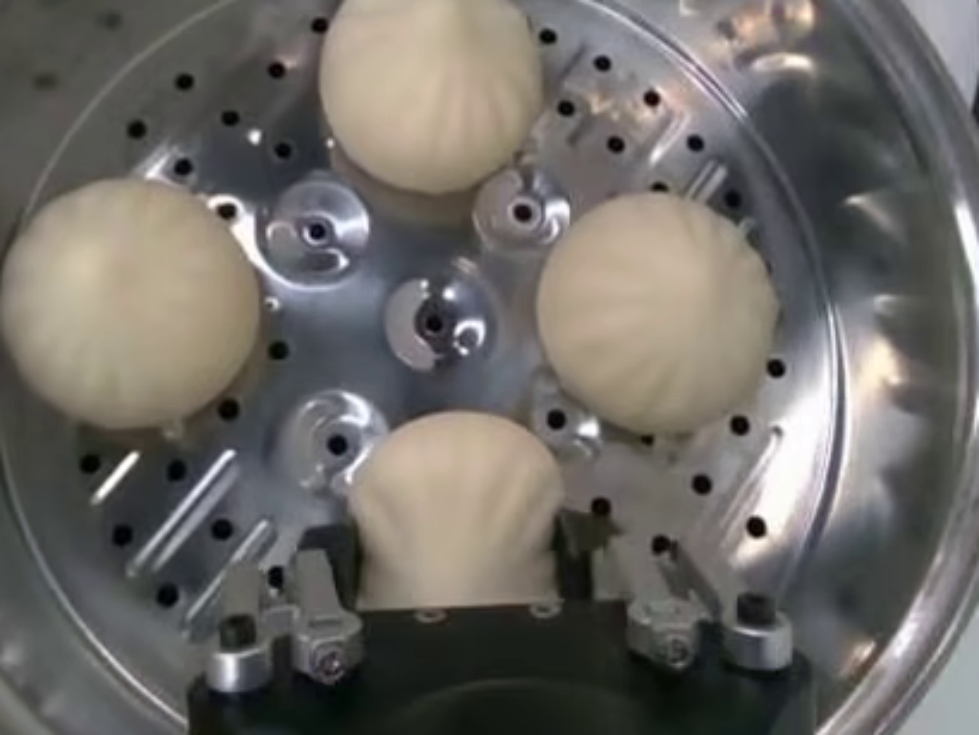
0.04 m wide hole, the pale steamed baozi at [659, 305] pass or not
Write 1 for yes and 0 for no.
0
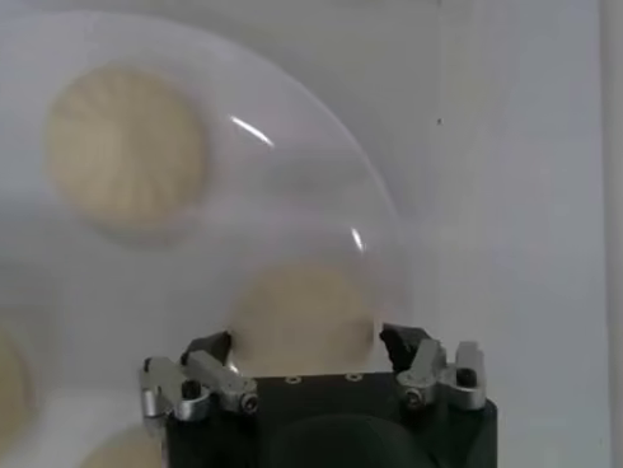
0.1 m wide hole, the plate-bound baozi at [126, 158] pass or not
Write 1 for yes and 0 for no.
1
